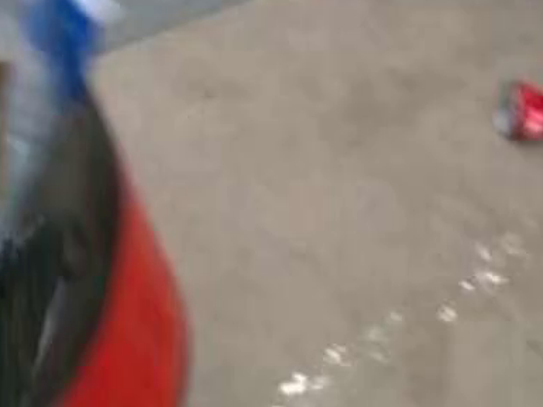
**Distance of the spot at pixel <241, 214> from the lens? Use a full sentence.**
The photo places the spot at pixel <241, 214> at a depth of 805 mm.

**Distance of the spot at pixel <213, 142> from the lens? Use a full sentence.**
The photo places the spot at pixel <213, 142> at a depth of 887 mm.

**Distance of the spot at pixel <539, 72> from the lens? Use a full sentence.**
The photo places the spot at pixel <539, 72> at a depth of 1010 mm.

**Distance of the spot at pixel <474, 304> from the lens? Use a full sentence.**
The photo places the spot at pixel <474, 304> at a depth of 725 mm.

